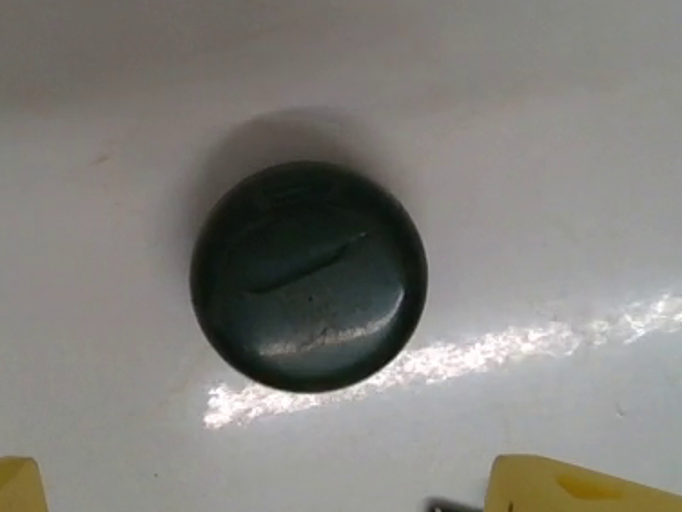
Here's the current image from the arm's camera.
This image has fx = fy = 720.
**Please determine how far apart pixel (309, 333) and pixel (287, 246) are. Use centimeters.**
1.9 cm

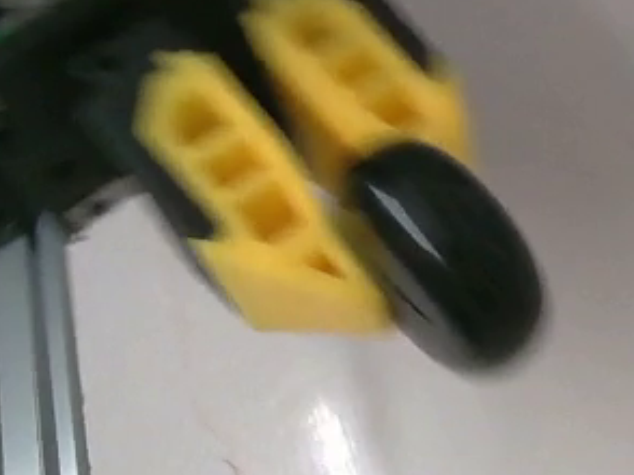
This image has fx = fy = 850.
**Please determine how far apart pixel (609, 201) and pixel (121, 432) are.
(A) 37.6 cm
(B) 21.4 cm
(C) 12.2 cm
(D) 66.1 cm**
(B)

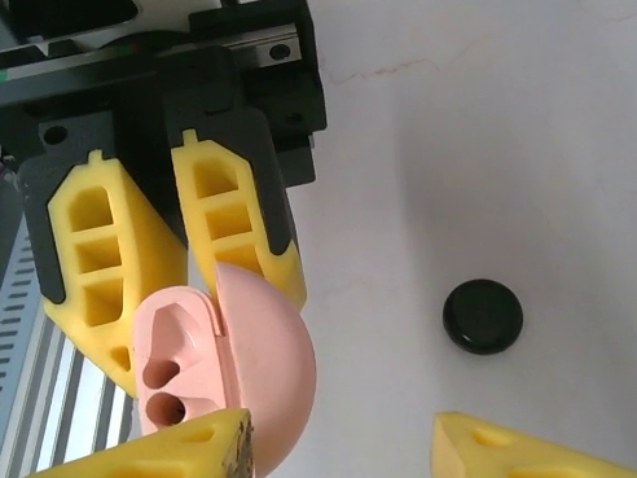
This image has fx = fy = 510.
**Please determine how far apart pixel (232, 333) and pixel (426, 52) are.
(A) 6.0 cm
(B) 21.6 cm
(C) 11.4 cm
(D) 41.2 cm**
(D)

